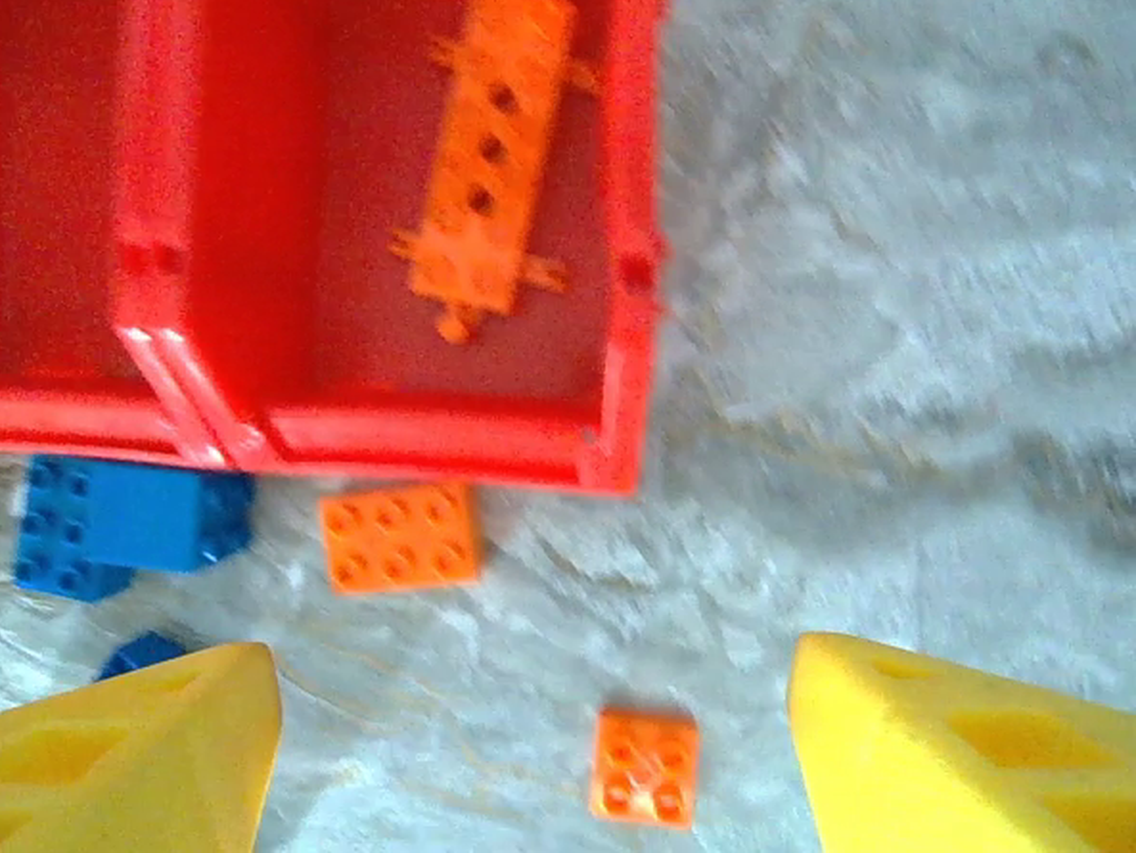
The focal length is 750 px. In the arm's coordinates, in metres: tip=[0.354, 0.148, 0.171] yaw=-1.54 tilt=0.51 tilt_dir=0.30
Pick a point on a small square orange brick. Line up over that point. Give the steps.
Small square orange brick: at (644, 771)
Where the gripper would land: (601, 521)
Offset right in the image ≈ 0.012 m
Offset up in the image ≈ -0.078 m
Image right, in the arm's axes = (cos(yaw), sin(yaw)) = (cos(-1.54), sin(-1.54)) = (0.031, -1.000)
Image up, in the arm's axes = (-sin(yaw), cos(yaw)) = (1.000, 0.031)
Move = offset right × image right + offset up × image up = 0.012 × (0.031, -1.000) + (-0.078) × (1.000, 0.031) = (-0.078, -0.014) m
Goal = tip + move = (0.354, 0.148) + (-0.078, -0.014) = (0.276, 0.134) m
Distance to move = √((-0.078)² + (-0.014)²) = 0.079 m
Lined up already (within 0.02 m)? 0.079 ≥ 0.02, so no
